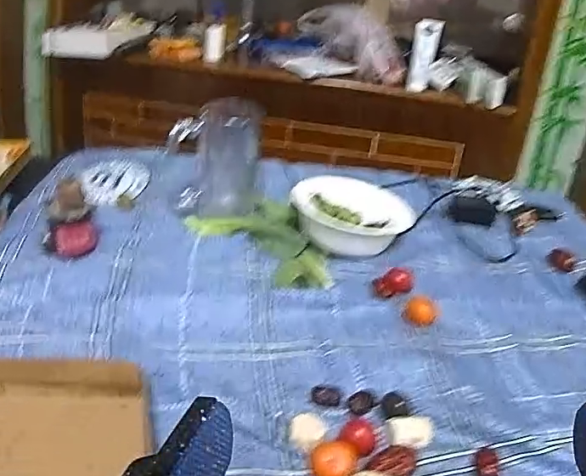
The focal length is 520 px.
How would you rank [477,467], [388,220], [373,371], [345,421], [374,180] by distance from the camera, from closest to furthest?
[477,467] < [345,421] < [373,371] < [388,220] < [374,180]

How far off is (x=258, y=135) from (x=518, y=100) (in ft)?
2.437

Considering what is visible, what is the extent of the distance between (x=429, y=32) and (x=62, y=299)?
924 mm

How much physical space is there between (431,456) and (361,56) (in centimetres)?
95.0

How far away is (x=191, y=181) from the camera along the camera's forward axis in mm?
773

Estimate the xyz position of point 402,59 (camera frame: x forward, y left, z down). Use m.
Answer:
(1.138, -0.240, -0.415)

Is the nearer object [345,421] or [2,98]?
[345,421]

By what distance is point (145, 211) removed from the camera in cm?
68.9

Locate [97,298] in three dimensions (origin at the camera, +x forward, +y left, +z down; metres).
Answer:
(0.508, 0.203, 0.059)

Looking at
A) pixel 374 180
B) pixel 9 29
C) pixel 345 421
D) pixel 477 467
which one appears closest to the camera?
pixel 477 467

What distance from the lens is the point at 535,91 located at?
3.537 feet

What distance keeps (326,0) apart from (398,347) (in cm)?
101.4

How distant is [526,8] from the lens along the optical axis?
108.9 cm

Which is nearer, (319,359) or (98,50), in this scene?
(319,359)

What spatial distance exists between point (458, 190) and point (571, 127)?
642 mm

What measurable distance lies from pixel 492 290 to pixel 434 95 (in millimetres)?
654

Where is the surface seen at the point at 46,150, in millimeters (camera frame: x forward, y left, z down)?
(1473, 772, -269)

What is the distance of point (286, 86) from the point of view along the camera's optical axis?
1.142m

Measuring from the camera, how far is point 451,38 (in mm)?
1214

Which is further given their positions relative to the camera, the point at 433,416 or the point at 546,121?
the point at 546,121

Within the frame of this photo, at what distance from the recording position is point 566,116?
1.211 meters

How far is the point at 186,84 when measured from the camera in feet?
3.938

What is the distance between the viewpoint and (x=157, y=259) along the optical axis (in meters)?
0.590
